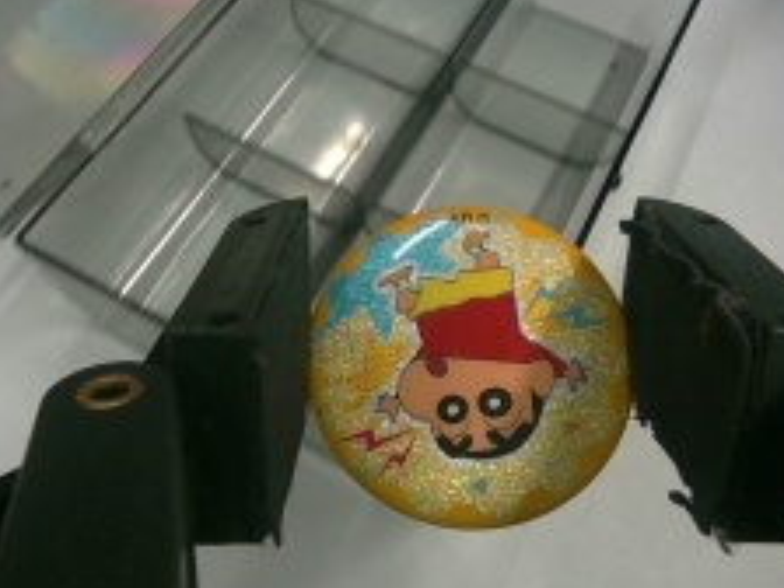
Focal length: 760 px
Query: The round glittery badge seen at <467, 327> width, in cm? Digits only.
Result: 3.7
Query: So how far away from us is the round glittery badge seen at <467, 327> in this picture, in cm? Digits only.
Result: 9.1
